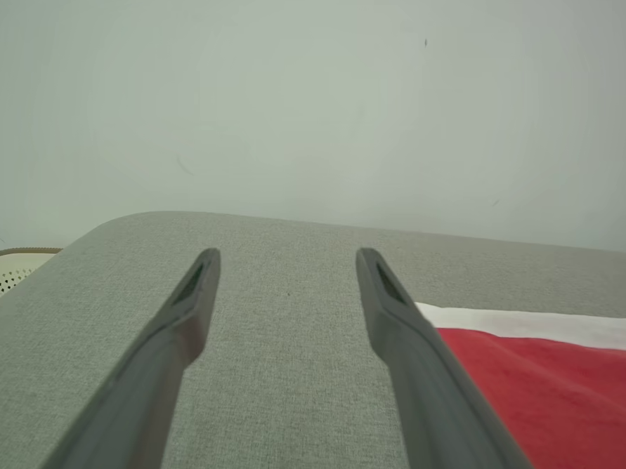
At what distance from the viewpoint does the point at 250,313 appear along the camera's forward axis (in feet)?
0.921

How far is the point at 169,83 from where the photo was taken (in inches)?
20.48

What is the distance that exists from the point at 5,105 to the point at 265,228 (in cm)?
53.5

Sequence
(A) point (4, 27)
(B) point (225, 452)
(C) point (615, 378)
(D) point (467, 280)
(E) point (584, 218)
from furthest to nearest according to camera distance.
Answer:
(E) point (584, 218), (A) point (4, 27), (D) point (467, 280), (C) point (615, 378), (B) point (225, 452)

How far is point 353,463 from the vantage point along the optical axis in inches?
7.54

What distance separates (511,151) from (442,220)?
149 mm

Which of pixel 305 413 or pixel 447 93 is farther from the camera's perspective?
pixel 447 93

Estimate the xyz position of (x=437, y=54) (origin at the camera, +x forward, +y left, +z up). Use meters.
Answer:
(0.500, -0.178, 0.260)

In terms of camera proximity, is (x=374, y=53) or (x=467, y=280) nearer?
(x=467, y=280)

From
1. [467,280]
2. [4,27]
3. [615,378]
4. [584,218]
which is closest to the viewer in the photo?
[615,378]

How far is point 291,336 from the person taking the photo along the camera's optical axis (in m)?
0.263

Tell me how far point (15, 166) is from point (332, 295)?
660 millimetres

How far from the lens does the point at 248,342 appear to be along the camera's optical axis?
254mm

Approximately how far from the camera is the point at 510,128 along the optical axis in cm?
54.3

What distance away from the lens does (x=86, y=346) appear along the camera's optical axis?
0.782ft

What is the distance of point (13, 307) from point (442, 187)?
58.7 centimetres

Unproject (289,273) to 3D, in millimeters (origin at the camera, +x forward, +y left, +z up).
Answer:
(334, 23, -38)

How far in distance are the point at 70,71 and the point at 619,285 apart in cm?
79.7

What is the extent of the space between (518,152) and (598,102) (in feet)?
0.416

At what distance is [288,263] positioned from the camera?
1.150 feet

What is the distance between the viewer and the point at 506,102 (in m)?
0.526

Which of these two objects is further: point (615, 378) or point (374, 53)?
point (374, 53)

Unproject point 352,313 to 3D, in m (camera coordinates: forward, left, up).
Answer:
(0.290, -0.031, -0.065)
